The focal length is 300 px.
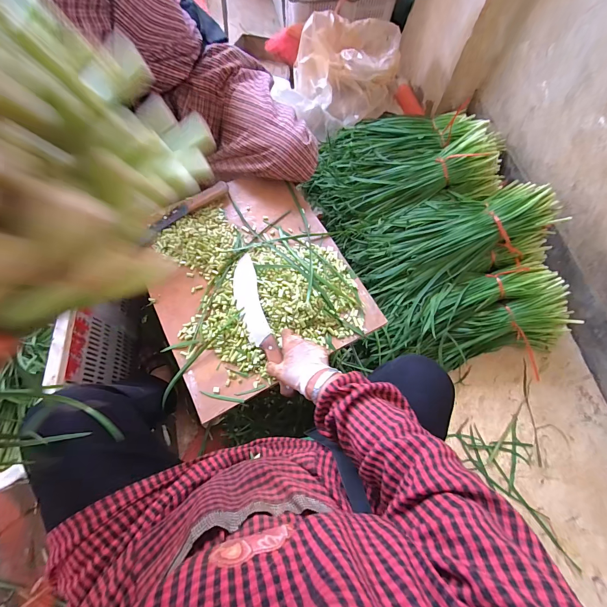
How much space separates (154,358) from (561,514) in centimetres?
114.1

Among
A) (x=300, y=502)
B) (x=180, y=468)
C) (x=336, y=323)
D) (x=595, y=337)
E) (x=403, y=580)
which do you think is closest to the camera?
(x=403, y=580)

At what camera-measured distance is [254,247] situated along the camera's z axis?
0.69m

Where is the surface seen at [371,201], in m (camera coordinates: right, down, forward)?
(0.206, -0.311, 0.921)

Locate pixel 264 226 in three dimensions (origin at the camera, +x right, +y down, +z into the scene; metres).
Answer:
(-0.093, -0.184, 0.721)

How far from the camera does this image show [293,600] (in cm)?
20.7

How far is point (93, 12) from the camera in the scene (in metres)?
0.49

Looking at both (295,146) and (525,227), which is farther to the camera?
(525,227)

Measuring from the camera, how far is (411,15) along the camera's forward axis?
1176mm

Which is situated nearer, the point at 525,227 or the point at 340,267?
the point at 340,267

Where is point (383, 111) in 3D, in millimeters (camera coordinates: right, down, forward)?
(309, -742, 1168)

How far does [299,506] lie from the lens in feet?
1.16

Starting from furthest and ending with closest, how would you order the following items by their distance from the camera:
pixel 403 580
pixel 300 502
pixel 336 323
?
pixel 336 323 → pixel 300 502 → pixel 403 580

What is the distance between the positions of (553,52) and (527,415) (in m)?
1.01

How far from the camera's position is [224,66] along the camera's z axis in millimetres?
733

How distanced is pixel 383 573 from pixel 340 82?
51.01 inches

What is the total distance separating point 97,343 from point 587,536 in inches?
50.57

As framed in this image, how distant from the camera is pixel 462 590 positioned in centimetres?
21.7

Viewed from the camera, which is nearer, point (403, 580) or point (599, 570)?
point (403, 580)

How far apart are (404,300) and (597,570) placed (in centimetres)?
81.2

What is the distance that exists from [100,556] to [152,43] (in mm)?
874

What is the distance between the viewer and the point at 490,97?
1.06 metres

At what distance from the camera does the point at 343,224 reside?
0.95m
